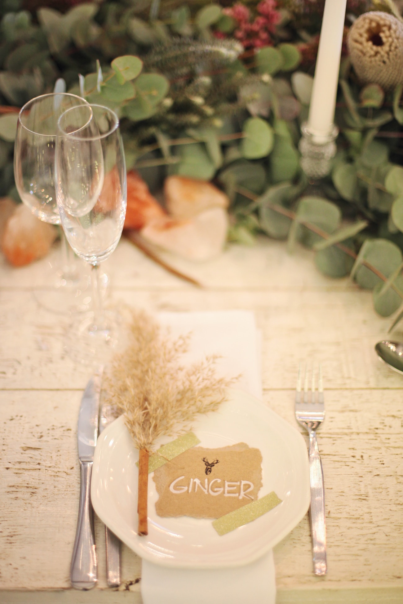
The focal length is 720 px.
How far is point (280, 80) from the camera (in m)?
0.86
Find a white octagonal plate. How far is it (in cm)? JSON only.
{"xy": [201, 532], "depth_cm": 57.7}
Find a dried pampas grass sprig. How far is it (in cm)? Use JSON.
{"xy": [159, 391], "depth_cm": 65.2}
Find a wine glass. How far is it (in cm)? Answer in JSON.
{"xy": [91, 211], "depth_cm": 63.0}
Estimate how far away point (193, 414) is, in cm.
65.1
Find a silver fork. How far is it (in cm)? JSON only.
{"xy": [312, 421], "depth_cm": 66.5}
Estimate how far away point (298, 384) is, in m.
0.69
